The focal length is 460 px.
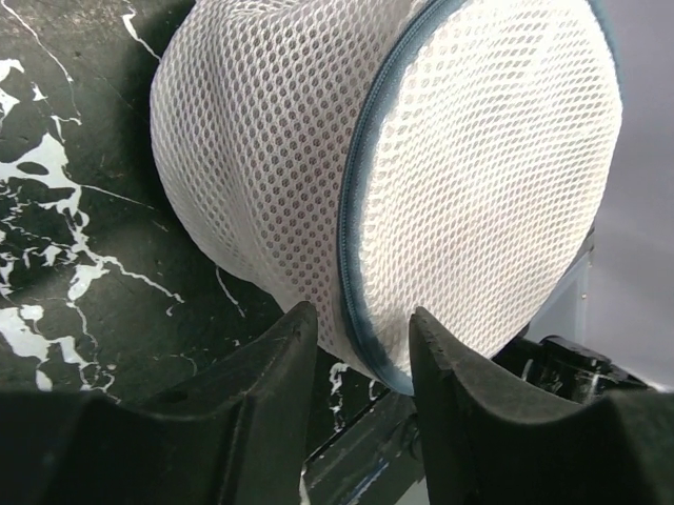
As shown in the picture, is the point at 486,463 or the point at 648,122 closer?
the point at 486,463

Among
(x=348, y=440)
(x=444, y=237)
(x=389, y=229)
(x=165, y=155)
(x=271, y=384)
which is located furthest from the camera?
(x=348, y=440)

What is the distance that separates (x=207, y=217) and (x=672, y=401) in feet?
0.57

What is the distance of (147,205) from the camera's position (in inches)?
8.62

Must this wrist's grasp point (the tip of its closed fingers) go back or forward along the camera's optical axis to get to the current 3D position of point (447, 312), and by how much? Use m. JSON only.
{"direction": "forward", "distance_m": 0.019}

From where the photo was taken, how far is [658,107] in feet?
1.56

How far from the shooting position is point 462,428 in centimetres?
6.6

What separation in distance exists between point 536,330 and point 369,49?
1.716 feet

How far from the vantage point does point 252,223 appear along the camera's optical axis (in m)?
0.16

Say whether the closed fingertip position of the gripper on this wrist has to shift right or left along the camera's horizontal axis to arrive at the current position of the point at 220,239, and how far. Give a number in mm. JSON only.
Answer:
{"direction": "left", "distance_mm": 55}

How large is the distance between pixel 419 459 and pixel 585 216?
0.31 m

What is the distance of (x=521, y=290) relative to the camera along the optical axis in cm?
19.8

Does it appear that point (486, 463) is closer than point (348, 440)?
Yes

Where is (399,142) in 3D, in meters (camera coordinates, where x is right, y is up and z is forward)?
(0.017, 0.030, 0.123)

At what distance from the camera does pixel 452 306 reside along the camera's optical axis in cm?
17.0

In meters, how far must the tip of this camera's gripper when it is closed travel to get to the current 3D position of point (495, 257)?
0.07

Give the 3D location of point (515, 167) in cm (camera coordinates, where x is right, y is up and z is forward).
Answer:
(7.0, 3.3, 17.3)

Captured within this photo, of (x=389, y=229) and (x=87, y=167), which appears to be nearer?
(x=389, y=229)

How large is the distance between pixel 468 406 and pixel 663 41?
552mm

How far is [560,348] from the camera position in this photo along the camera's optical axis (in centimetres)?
37.5

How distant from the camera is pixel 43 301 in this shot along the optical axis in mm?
199

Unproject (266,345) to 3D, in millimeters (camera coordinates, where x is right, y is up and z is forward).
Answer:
(-16, -21, 105)

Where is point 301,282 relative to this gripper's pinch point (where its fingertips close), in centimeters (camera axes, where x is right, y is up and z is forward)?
(-1.9, 0.9, 0.1)

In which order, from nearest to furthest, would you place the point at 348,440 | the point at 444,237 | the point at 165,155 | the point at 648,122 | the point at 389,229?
the point at 389,229, the point at 444,237, the point at 165,155, the point at 348,440, the point at 648,122

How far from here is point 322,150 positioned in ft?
0.43

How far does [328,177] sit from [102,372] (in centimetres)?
16.0

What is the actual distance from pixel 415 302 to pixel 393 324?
0.01 meters
